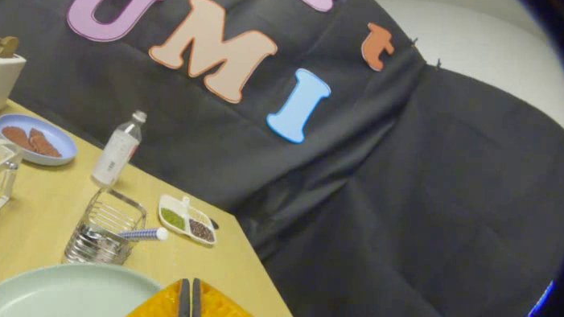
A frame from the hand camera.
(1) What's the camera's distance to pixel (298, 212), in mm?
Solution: 1081 millimetres
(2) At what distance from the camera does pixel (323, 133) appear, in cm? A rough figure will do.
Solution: 105 centimetres
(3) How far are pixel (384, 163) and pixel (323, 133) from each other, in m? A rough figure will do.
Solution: 0.35 metres
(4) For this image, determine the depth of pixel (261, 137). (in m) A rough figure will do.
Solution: 0.94 metres
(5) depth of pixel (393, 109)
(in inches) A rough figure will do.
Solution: 47 inches
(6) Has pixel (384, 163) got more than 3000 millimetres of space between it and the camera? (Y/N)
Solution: N
